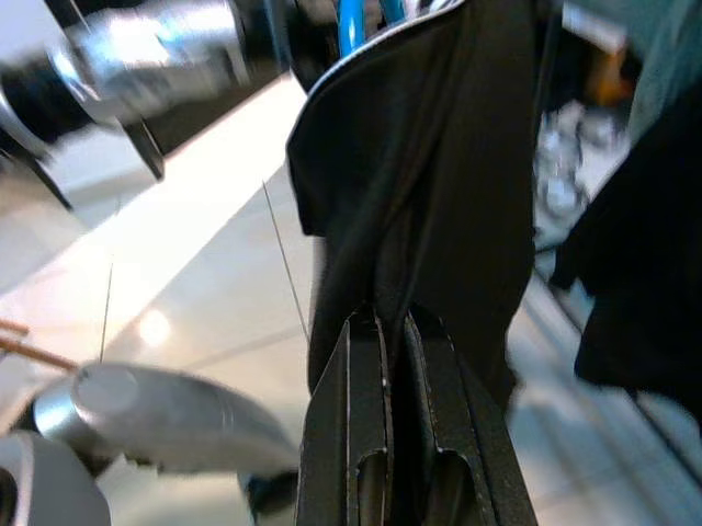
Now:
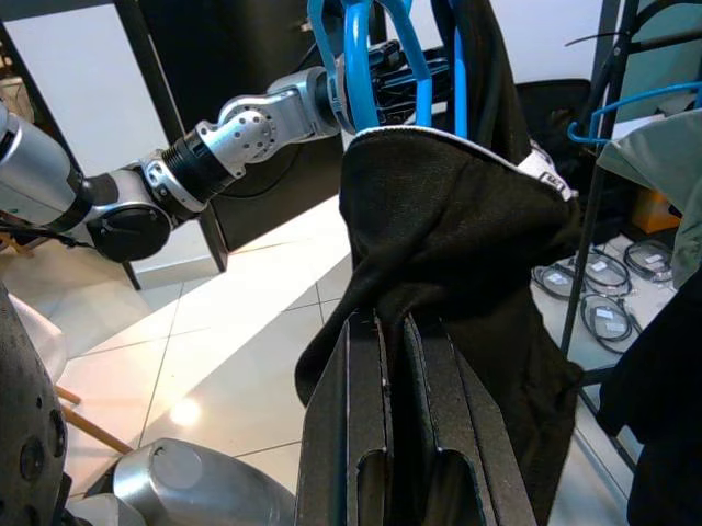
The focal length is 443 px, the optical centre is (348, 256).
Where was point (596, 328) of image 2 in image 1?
[548, 205]
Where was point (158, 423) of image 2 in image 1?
[117, 340]
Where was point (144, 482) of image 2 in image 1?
[69, 412]
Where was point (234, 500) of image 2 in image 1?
[179, 414]
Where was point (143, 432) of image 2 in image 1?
[102, 350]
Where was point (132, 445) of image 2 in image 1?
[92, 366]
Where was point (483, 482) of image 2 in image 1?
on the gripper
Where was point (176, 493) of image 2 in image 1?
[108, 417]
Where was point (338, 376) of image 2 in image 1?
on the gripper
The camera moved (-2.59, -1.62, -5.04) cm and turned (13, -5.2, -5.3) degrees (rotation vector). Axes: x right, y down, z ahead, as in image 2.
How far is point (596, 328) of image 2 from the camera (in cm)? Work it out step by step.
Match in image 1: (548, 205)
Lens distortion: small
Without the rotation = (548, 205) rotated by (-13, 5.2, 5.3) degrees = (599, 328)
Shift in x = 599 - 596 = 3 px, too small to triangulate
Depth ≈ 120.5 cm
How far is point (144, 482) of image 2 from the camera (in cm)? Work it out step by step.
Match in image 1: (69, 412)
Lens distortion: small
Without the rotation = (69, 412) rotated by (-13, 5.2, 5.3) degrees = (79, 497)
Shift in x = 79 - 144 = -65 px
Pixels from centre = 79 - 348 = -269 px
Depth = (focal length · move right - pixels from centre · move ahead) / shift = (443 · (-2.59) - (-269) · (-5.04)) / (-65) = (-1147.37 - 1355.76) / (-65) = -2503.13 / (-65) = 38.5 cm
